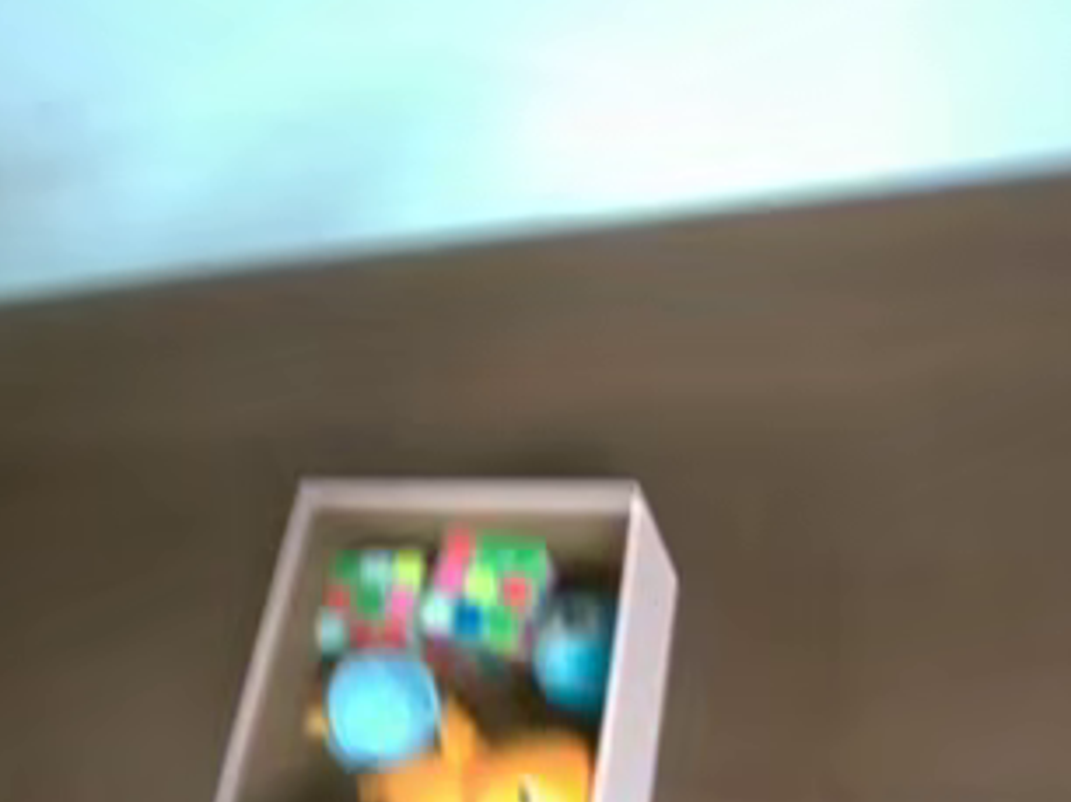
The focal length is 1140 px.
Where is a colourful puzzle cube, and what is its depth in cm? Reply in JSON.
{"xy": [491, 572], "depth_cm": 60.4}
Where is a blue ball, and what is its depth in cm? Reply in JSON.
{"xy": [383, 695], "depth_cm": 55.9}
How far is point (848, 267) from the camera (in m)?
0.682
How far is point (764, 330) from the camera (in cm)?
68.2
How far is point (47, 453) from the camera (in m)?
0.855
